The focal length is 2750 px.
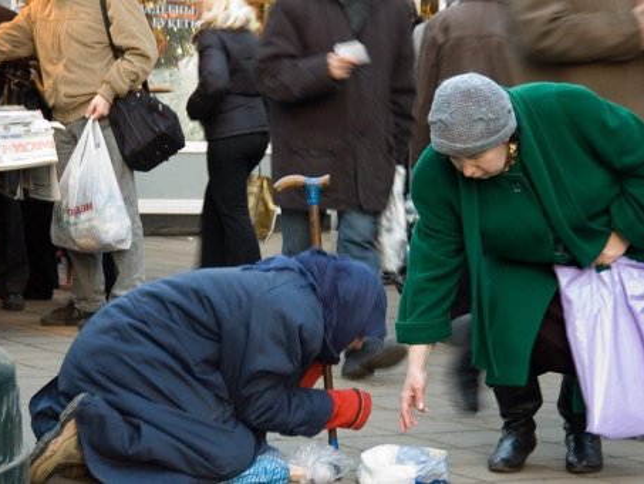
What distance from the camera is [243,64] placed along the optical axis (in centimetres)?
1305

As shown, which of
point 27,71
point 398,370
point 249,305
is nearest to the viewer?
point 249,305

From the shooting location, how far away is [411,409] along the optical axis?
7.86m

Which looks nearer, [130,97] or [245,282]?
[245,282]

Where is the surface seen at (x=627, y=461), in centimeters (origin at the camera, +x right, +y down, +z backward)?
(96, 69, -864)

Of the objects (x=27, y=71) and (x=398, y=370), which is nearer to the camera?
(x=398, y=370)

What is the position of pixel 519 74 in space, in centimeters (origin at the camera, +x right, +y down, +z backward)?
(68, -57, -944)

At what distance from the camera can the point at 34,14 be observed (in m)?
13.2

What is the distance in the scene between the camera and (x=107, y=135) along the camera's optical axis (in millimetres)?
13017

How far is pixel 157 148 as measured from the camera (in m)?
13.0

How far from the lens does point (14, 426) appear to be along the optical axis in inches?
211

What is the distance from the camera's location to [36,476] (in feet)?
25.4

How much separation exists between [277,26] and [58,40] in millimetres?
2258

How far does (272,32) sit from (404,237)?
2368 millimetres

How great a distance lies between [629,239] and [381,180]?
3142mm

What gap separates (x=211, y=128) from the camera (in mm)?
13057

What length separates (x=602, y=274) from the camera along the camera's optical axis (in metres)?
7.97

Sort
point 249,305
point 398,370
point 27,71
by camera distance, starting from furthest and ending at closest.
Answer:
point 27,71, point 398,370, point 249,305

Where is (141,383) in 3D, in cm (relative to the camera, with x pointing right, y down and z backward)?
(-51, 40, -774)

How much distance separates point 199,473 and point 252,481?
0.22 meters

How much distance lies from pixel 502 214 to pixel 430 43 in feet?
10.5

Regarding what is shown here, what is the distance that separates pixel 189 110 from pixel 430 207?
5009 mm
